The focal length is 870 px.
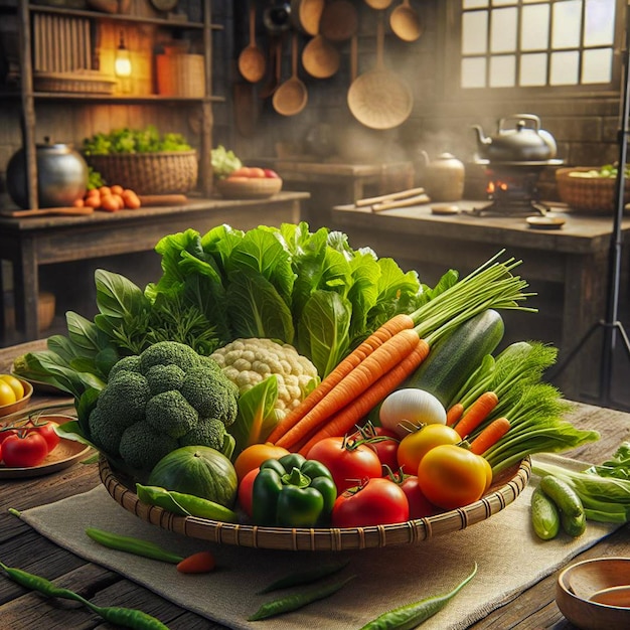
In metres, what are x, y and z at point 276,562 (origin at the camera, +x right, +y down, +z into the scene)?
(-0.05, 0.31, 1.09)

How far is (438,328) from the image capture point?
1.50 metres

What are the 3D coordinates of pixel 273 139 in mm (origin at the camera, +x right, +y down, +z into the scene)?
(-300, -1262, 6250)

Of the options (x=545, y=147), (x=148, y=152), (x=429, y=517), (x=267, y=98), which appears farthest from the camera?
(x=267, y=98)

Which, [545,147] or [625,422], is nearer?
[625,422]

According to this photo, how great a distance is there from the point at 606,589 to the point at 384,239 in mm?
3311

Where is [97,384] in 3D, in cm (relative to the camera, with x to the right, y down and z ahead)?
(-34, 11, 136)

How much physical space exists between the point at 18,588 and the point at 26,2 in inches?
145

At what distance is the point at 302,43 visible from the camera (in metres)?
6.00

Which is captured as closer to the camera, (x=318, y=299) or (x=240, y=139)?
(x=318, y=299)

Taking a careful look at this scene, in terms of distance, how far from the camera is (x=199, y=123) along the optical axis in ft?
18.0

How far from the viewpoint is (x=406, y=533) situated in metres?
1.00

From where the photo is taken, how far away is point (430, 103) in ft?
17.7

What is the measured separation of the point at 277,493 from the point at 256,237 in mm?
618

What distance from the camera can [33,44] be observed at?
465cm

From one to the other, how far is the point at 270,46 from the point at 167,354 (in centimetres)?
519

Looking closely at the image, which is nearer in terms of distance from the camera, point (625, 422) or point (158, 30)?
point (625, 422)

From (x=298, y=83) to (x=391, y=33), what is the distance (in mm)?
782

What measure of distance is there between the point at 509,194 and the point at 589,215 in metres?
0.38

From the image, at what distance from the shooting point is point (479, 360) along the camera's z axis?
4.74 ft

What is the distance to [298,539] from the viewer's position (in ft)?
3.25

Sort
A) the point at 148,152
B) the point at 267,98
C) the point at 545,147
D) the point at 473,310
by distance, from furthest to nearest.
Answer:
the point at 267,98, the point at 148,152, the point at 545,147, the point at 473,310

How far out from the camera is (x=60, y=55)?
15.6 ft
